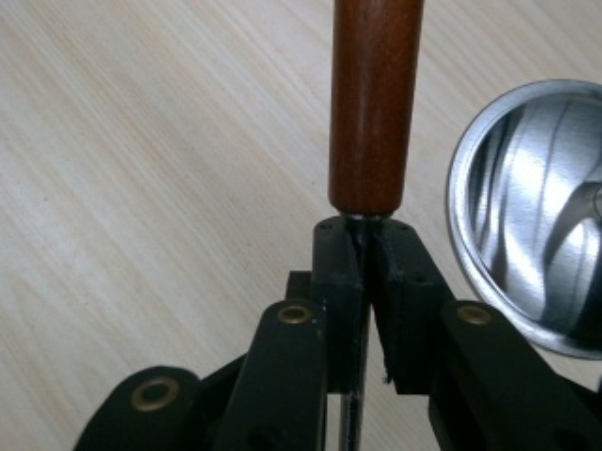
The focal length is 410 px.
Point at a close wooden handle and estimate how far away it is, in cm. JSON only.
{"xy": [377, 23], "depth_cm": 7.9}
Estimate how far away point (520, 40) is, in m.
0.227
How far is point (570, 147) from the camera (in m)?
0.214
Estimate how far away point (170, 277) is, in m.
0.188
